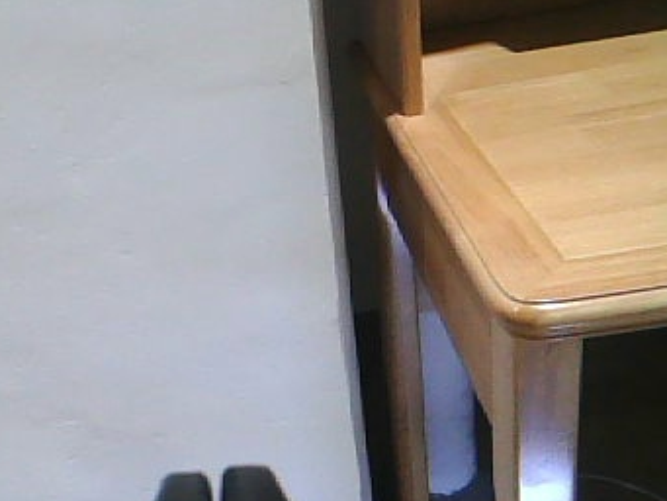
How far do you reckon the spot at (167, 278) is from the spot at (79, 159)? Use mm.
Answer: About 128 millimeters.
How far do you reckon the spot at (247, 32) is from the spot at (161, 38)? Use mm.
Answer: About 64 millimeters.
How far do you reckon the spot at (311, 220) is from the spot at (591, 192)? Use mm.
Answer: About 247 millimeters.
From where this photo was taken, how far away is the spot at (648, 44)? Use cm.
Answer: About 86.5 centimeters.
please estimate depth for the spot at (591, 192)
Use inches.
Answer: About 25.0 inches.
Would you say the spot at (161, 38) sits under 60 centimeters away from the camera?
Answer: No.
